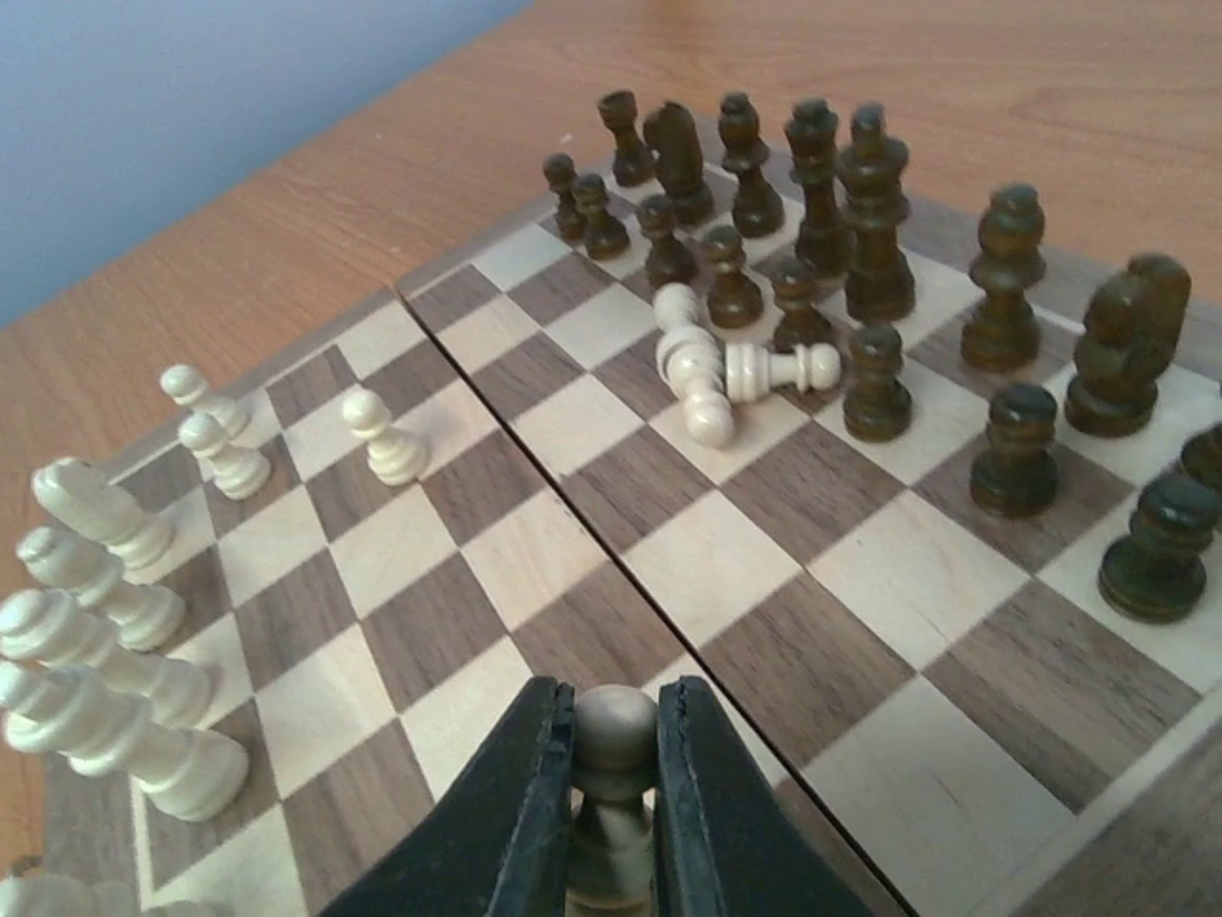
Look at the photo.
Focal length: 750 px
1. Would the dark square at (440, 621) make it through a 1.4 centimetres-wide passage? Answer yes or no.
No.
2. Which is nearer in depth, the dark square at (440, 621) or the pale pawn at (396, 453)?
The dark square.
